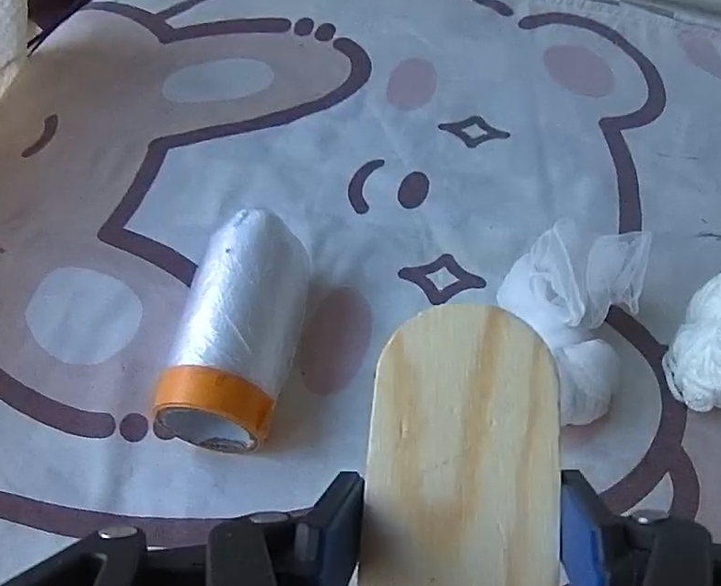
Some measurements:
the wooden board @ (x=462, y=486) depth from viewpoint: 140 mm.
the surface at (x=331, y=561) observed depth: 109 mm.
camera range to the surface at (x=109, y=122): 376 mm.
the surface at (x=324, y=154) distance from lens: 352 mm.
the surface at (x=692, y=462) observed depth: 252 mm.
